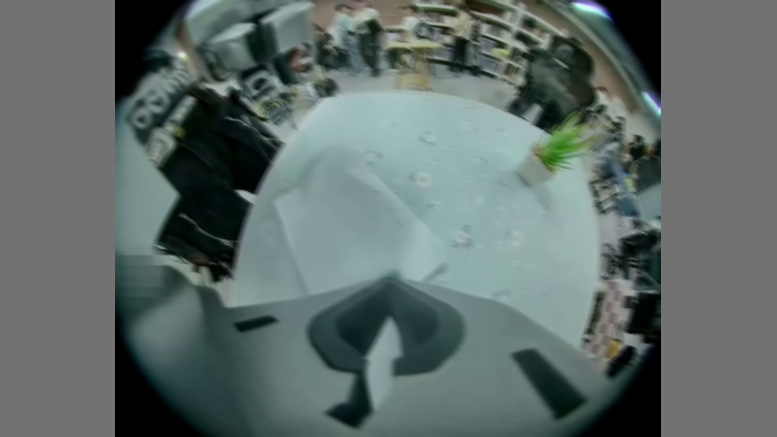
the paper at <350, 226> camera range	6 inches
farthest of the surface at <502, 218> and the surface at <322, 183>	The surface at <322, 183>
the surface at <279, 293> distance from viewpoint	5 inches
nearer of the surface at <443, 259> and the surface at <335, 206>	The surface at <443, 259>
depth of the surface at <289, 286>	5 inches
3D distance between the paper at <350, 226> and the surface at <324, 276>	3 inches
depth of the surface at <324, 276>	5 inches
